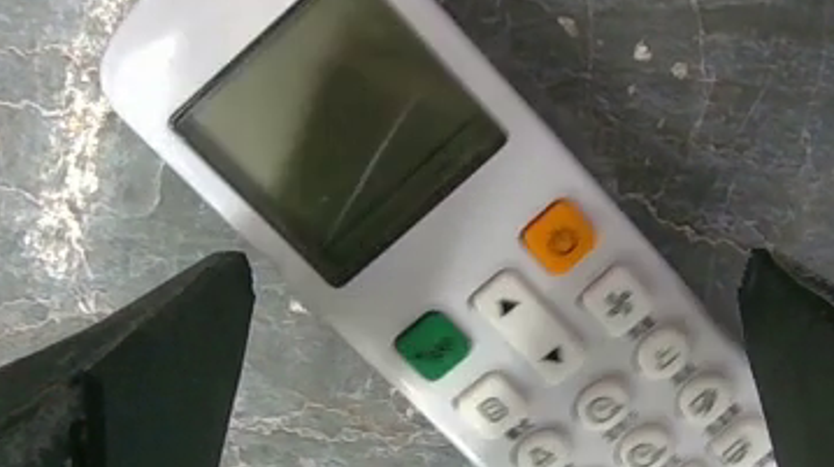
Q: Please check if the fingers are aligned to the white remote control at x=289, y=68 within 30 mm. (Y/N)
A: N.
